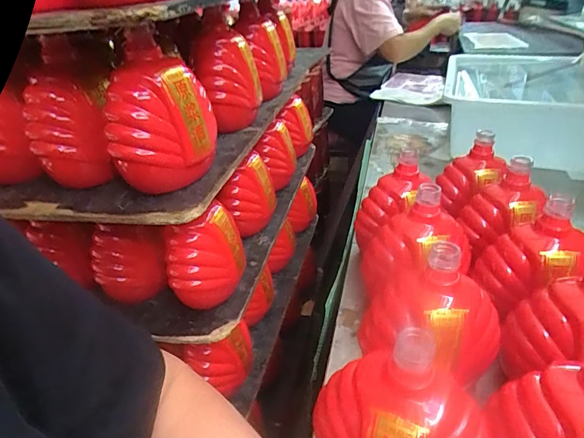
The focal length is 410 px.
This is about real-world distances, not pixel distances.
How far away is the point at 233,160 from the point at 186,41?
281 millimetres

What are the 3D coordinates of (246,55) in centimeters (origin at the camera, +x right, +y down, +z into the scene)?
(-5.8, -20.9, 51.9)

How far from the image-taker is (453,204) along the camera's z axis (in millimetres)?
612

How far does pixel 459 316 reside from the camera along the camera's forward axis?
359 mm

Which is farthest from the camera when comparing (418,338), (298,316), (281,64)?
(298,316)

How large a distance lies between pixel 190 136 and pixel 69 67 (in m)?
0.143

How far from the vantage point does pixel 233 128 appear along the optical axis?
55.7 cm

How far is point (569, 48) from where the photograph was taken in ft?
2.523

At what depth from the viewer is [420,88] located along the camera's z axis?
1141mm

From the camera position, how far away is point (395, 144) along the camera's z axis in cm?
91.2

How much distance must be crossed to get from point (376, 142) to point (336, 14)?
0.366 metres

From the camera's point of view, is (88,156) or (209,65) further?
(209,65)

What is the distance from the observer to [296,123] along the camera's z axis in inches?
32.02

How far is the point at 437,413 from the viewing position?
0.271 meters

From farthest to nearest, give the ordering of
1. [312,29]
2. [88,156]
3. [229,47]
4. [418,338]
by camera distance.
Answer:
[312,29] → [229,47] → [88,156] → [418,338]

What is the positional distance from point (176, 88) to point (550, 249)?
1.362ft

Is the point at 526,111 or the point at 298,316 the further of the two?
the point at 298,316

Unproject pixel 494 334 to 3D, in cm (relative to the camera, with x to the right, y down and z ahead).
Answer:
(18.8, 10.8, 37.8)

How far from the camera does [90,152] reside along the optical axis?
1.430 feet

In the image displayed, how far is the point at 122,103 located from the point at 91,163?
0.101 meters

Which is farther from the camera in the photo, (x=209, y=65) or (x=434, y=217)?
(x=209, y=65)

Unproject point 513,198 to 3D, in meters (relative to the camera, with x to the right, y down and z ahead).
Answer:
(0.281, -0.026, 0.515)

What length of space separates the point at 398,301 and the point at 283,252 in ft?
1.487
